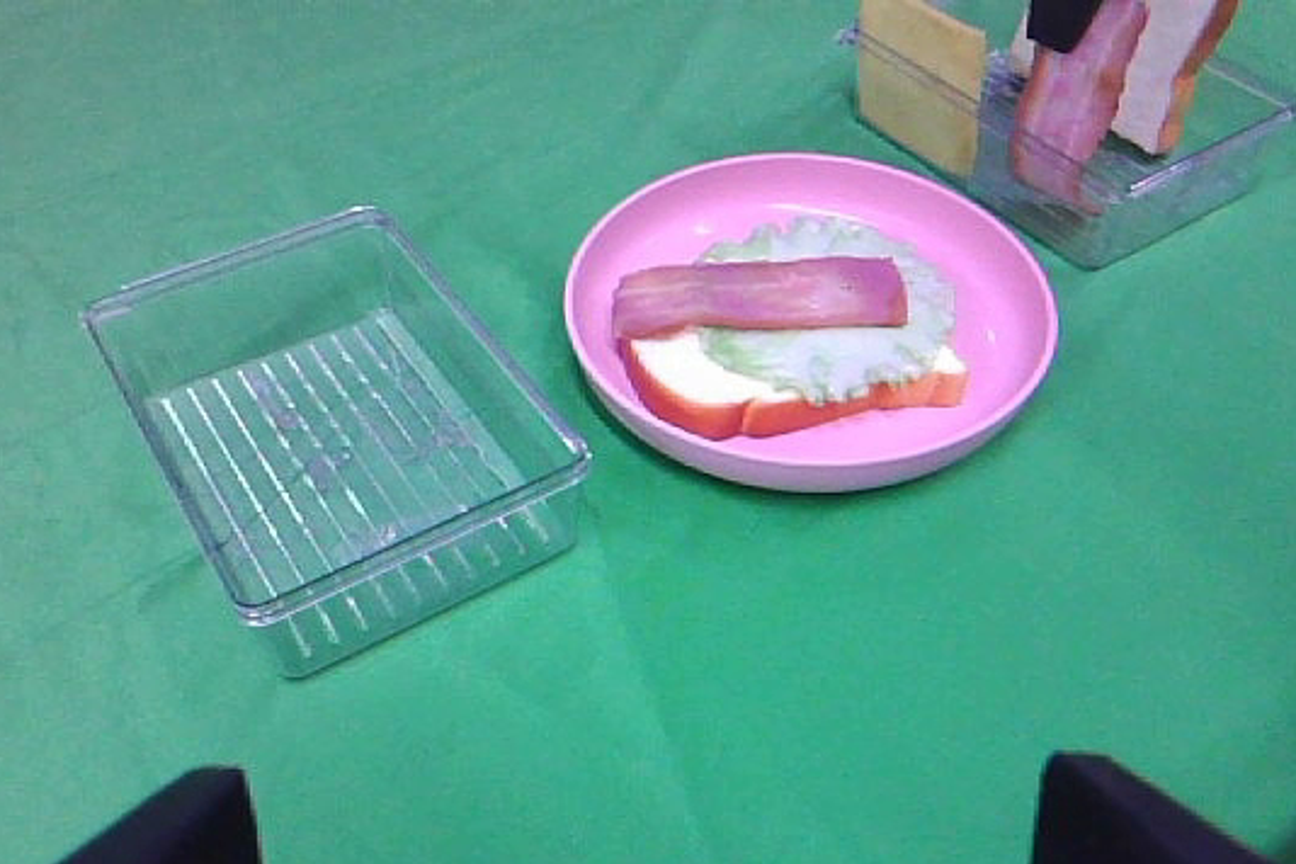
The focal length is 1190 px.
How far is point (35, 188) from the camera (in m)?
0.626
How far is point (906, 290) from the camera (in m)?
0.525
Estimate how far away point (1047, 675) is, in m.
0.429
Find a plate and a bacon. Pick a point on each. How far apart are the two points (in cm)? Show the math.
Plate: at (707, 205), depth: about 58.1 cm
Bacon: at (843, 290), depth: about 51.6 cm
Difference in the image plane: about 7.7 cm
Depth difference = 58.1 - 51.6 = 6.5 cm
Total distance = sqrt(difference in the image plane^2 + depth difference^2) = sqrt(7.7^2 + 6.5^2) = 10.1 cm
